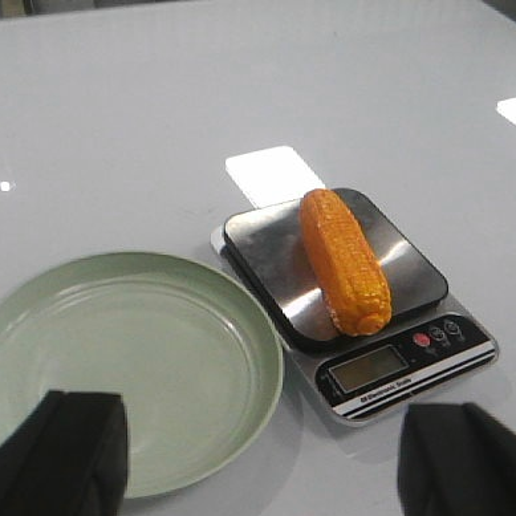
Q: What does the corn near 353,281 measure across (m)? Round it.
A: Roughly 0.04 m
